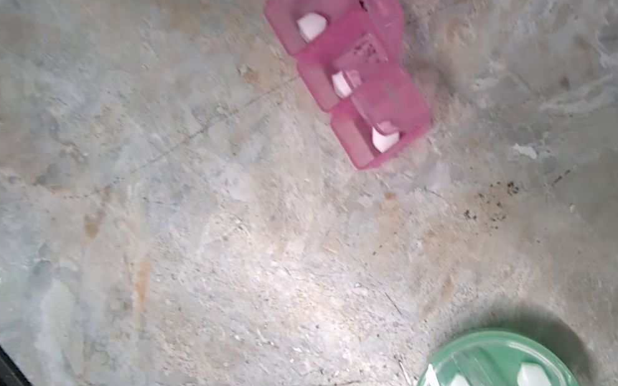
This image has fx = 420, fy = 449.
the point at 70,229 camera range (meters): 0.271
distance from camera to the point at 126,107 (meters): 0.256
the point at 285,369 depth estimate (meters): 0.225
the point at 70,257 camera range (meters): 0.271
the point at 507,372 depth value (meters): 0.174
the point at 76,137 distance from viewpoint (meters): 0.268
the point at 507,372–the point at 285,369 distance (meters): 0.112
